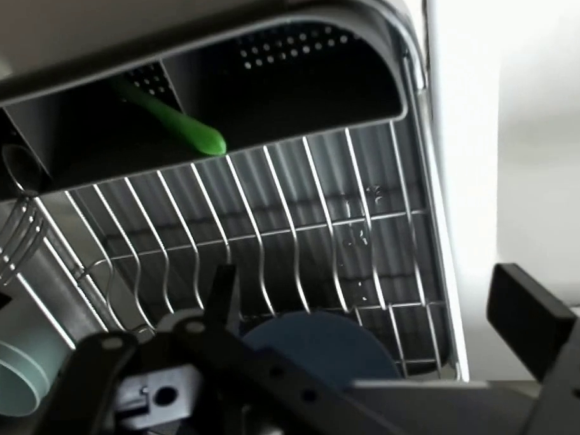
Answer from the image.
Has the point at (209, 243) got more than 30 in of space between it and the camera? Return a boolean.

False

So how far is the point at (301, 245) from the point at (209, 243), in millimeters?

82

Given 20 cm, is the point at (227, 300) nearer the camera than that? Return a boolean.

True

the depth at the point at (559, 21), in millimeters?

321

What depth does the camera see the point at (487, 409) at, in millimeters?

90

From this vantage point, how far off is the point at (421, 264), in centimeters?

38.6

